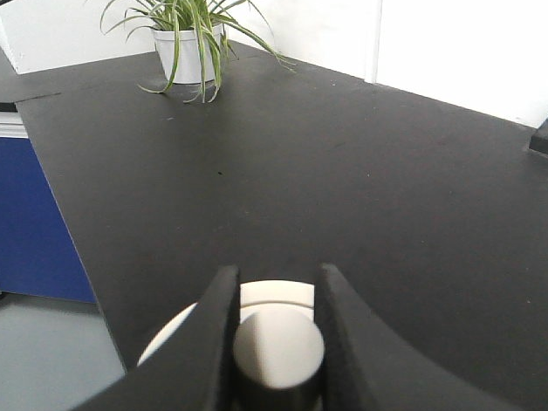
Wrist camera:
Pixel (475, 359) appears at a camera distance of 36.7 centimetres.
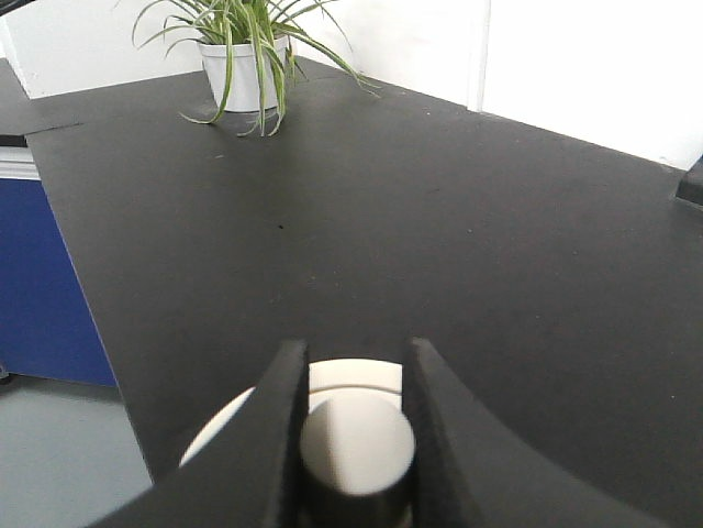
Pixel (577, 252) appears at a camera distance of 59.9 centimetres.
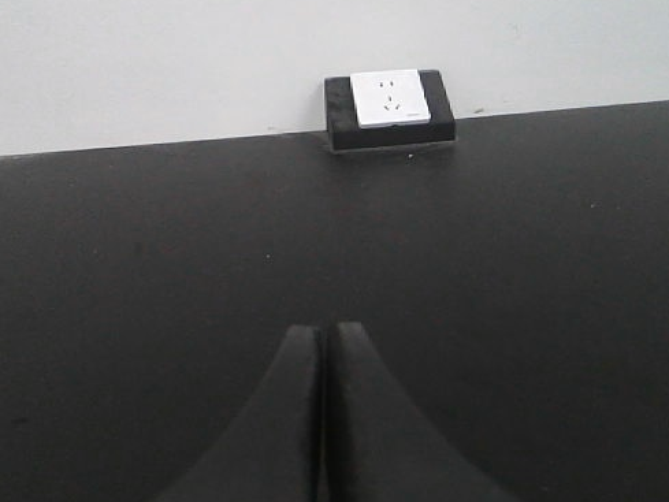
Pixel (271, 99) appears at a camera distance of 85.3 centimetres.
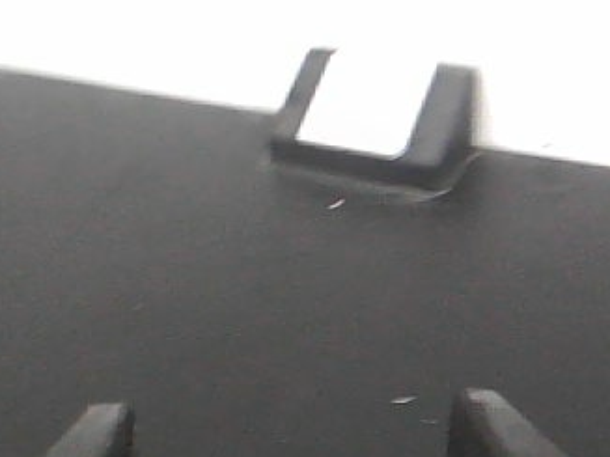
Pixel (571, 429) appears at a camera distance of 49.4 centimetres.
